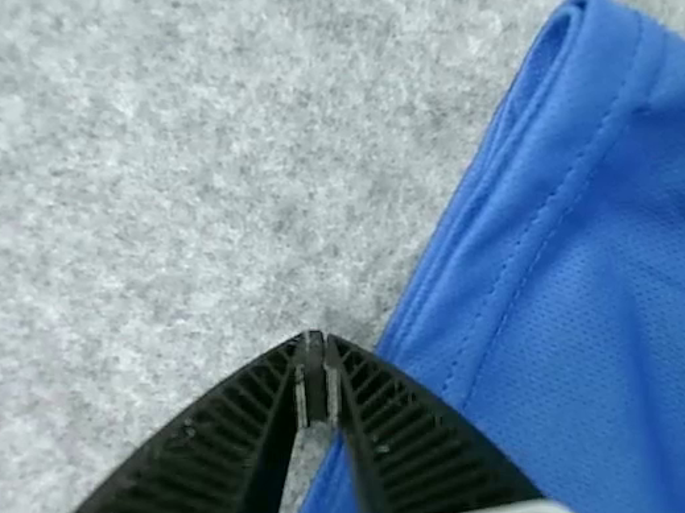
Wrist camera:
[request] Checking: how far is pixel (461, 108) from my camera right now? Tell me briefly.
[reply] Roughly 123 mm.
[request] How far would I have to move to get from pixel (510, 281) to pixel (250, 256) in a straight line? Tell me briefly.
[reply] That's roughly 53 mm.
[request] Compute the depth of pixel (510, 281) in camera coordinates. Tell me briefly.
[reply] Around 120 mm.
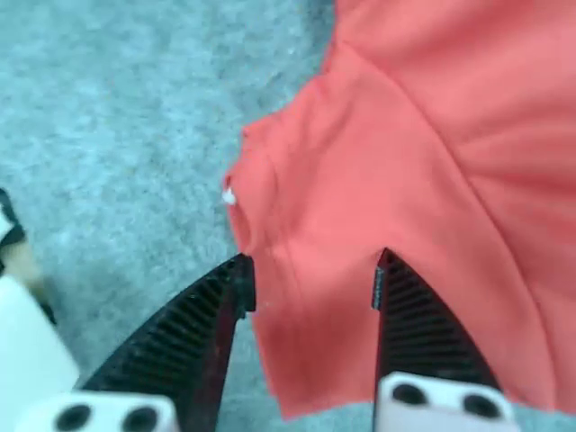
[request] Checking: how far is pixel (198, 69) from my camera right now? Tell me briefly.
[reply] Roughly 114 mm.
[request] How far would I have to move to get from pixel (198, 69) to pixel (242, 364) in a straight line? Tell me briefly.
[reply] That's roughly 111 mm.
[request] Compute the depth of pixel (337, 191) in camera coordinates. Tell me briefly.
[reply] Around 126 mm.
